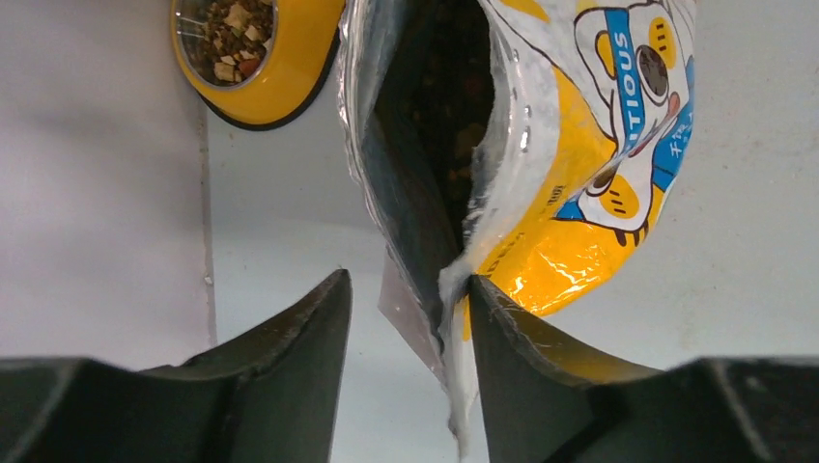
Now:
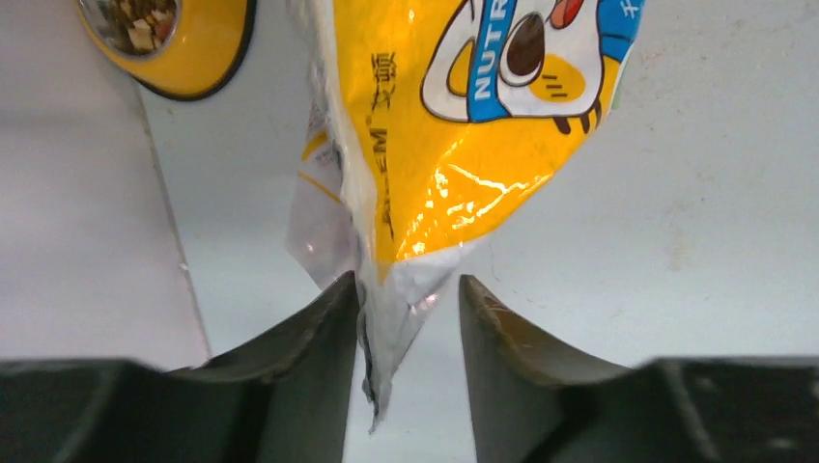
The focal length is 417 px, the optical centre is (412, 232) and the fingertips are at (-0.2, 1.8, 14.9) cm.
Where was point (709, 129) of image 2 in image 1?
[725, 227]
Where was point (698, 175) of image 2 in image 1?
[712, 265]
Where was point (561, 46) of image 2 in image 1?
[627, 171]
